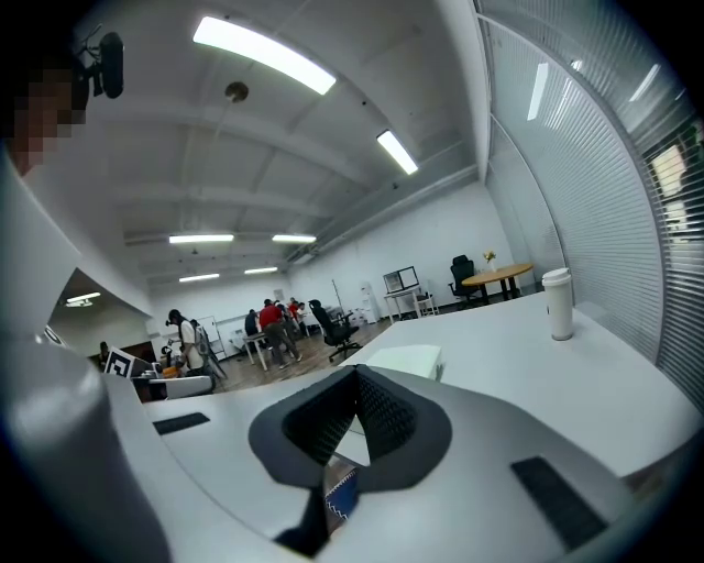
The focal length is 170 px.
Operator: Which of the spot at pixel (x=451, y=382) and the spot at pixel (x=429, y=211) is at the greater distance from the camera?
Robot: the spot at pixel (x=429, y=211)
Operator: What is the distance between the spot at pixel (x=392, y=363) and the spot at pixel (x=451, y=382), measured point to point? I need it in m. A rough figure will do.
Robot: ~0.2 m
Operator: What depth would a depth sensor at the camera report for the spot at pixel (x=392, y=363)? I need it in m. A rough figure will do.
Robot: ~0.5 m
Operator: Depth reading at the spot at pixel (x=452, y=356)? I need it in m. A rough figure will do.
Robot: ~0.5 m
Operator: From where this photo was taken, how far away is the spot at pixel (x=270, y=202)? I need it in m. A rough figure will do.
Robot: ~3.2 m
